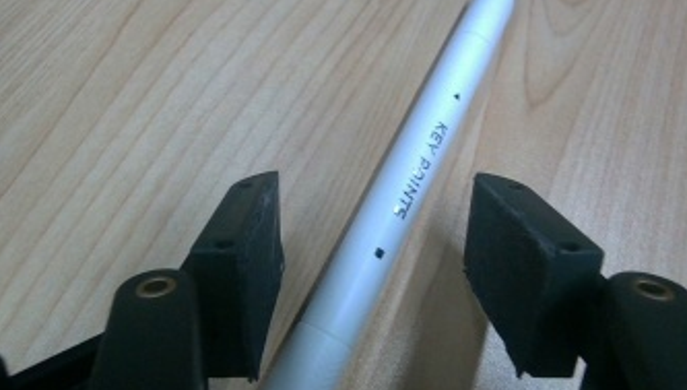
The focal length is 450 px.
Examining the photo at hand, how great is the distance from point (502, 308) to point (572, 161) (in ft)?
0.20

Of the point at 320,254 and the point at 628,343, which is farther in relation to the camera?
the point at 320,254

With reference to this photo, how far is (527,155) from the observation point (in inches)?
4.86

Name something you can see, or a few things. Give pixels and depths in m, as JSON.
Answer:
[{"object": "slim white plastic pen", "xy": [413, 170], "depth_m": 0.116}]

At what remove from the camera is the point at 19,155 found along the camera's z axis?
0.12 meters

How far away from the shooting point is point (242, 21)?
14.2 cm

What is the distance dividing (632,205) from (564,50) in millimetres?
53

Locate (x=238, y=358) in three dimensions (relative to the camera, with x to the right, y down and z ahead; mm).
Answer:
(-17, 27, 73)

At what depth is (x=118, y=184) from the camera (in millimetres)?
116

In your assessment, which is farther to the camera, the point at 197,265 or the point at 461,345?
the point at 461,345

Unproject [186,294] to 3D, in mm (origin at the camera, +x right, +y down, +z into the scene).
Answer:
(-22, 14, 63)

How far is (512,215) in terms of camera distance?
0.08 m

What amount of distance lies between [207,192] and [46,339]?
0.05 meters

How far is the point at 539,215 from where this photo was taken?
0.251 ft

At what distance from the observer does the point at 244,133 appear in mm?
124

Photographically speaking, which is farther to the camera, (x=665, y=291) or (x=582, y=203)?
(x=582, y=203)

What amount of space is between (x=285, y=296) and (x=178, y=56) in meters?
0.08

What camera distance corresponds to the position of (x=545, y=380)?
0.10m
